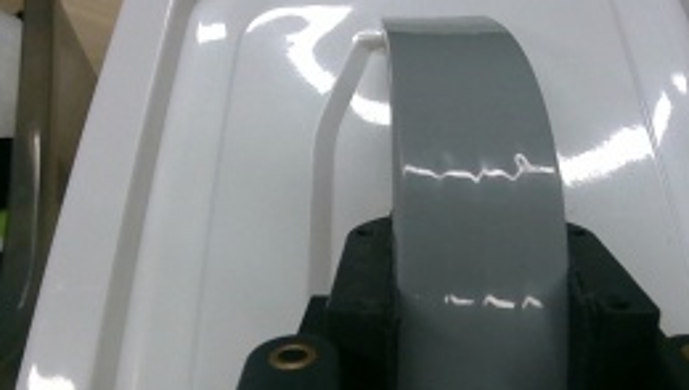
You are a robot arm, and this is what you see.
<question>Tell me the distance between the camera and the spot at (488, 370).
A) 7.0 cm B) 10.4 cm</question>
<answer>A)</answer>
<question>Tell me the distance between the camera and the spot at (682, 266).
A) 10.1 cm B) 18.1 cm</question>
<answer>A)</answer>
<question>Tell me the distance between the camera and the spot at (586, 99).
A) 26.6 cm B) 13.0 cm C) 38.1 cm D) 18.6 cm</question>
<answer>B)</answer>
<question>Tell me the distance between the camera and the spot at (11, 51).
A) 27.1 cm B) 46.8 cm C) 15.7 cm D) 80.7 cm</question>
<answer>A)</answer>
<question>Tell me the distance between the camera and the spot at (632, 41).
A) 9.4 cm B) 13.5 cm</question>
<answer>B)</answer>
